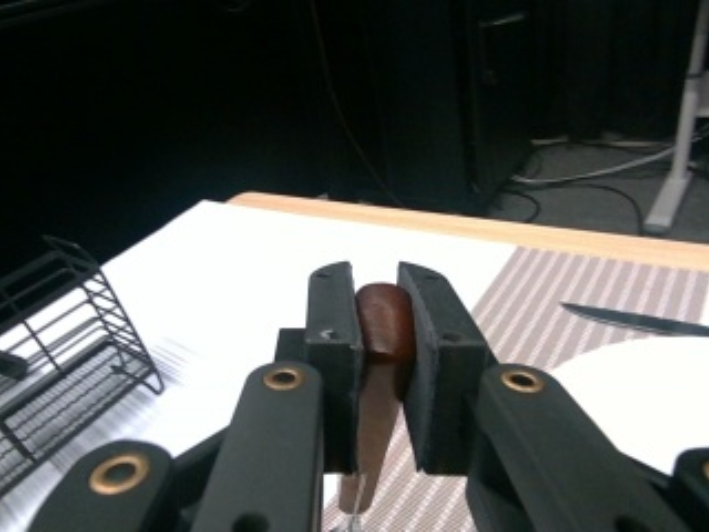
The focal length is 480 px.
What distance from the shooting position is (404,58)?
5.037 ft

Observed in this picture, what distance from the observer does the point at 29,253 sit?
1.011 metres

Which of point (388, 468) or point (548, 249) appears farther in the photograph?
point (548, 249)

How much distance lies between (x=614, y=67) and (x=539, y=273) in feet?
6.665

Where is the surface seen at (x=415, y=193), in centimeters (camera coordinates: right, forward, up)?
(22.2, 179.7, 26.6)

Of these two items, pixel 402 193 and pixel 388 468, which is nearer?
pixel 388 468

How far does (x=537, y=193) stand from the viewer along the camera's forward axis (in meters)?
1.976

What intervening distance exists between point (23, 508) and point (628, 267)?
1.660 ft

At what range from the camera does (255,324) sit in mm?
451

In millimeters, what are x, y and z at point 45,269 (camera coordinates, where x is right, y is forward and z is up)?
(-682, 1017, -7)

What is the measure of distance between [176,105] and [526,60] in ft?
4.366

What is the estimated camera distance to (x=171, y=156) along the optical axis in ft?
4.132

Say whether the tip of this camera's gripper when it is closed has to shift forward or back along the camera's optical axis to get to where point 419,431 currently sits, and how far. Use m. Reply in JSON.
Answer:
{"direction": "back", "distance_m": 0.030}

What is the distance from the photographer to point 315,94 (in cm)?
160.9

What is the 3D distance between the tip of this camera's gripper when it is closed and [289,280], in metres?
0.401

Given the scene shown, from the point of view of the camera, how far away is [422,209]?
182.3cm

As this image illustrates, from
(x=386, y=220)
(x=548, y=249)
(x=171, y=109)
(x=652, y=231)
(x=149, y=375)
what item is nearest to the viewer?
(x=149, y=375)

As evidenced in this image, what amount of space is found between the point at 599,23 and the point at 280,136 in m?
1.407

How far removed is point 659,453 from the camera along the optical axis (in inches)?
10.62

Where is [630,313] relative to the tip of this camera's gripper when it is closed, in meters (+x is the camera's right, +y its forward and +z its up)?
(0.204, 0.259, -0.029)

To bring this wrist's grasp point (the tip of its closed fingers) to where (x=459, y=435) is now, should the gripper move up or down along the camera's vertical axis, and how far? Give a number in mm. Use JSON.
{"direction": "down", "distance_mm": 21}

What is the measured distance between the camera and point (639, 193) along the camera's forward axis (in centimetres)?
182.8

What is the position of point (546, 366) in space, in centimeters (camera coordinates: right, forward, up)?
(13.3, 34.5, -7.1)

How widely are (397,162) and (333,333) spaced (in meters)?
1.719

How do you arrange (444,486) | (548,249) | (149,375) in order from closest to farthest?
(444,486), (149,375), (548,249)

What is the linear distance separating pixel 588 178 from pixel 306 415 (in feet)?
7.173

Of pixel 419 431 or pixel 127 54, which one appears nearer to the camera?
pixel 419 431
